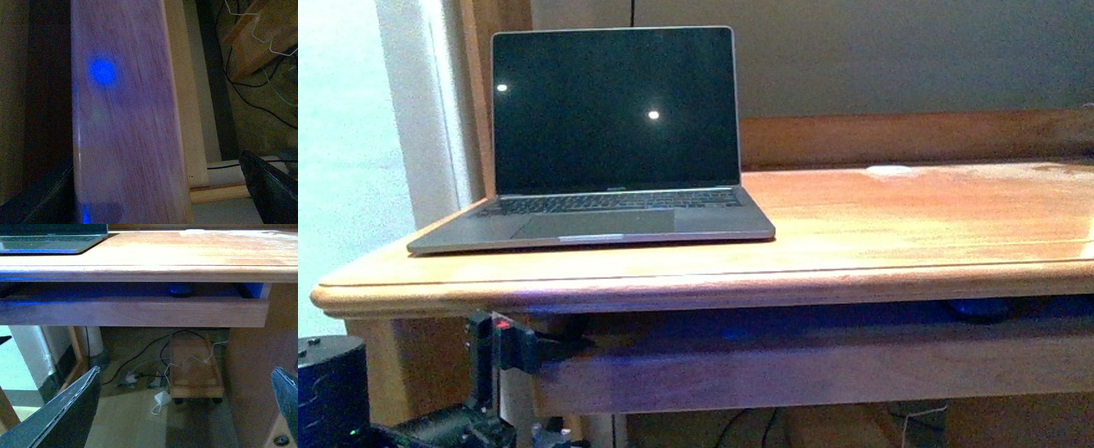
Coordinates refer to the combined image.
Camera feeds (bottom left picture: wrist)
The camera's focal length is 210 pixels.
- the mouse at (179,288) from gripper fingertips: 28 centimeters
